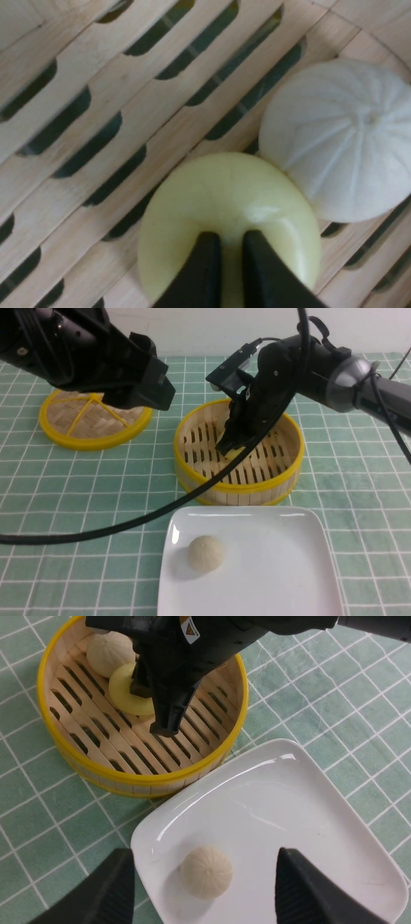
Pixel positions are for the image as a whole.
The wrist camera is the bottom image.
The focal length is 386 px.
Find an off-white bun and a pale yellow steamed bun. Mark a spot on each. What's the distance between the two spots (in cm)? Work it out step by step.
Off-white bun: pixel (109, 651), depth ~ 42.1 cm
Pale yellow steamed bun: pixel (125, 695), depth ~ 41.6 cm
Offset across the image ~ 5.1 cm
Depth offset = 42.1 - 41.6 = 0.5 cm
Total distance = sqrt(offset across the image**2 + depth offset**2) = sqrt(5.1**2 + 0.5**2) = 5.1 cm
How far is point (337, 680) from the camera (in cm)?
51.5
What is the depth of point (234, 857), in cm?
42.1
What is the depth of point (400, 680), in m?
0.53
